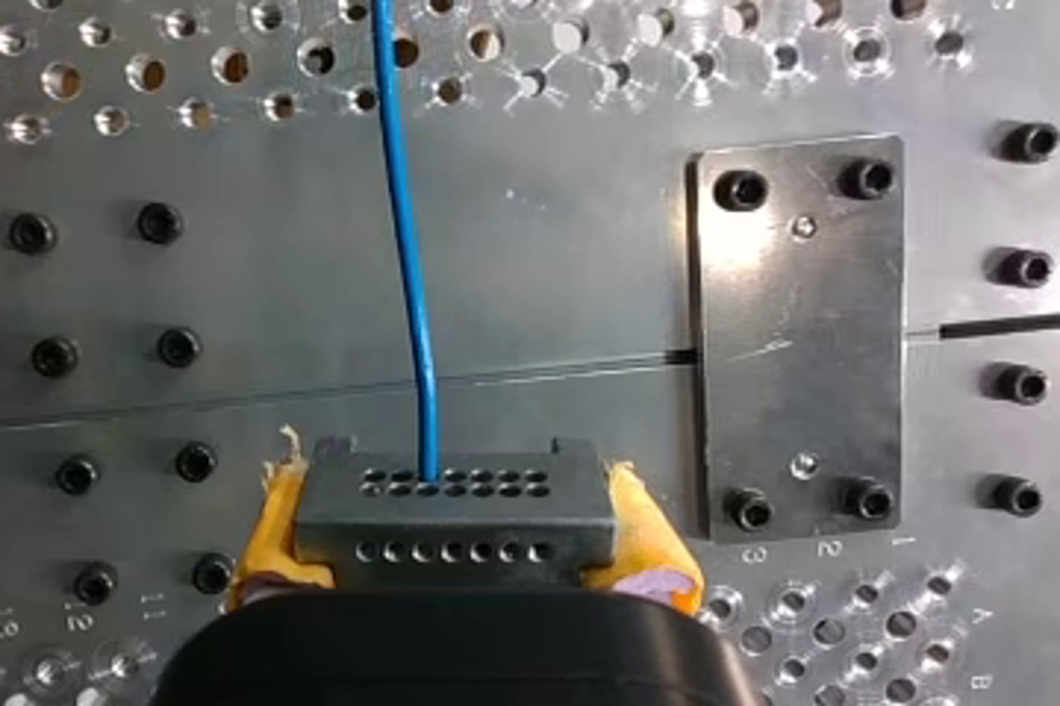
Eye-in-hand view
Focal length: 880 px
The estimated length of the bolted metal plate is 10.0 cm.
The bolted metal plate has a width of 5.1 cm.
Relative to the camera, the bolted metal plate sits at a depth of 22.2 cm.
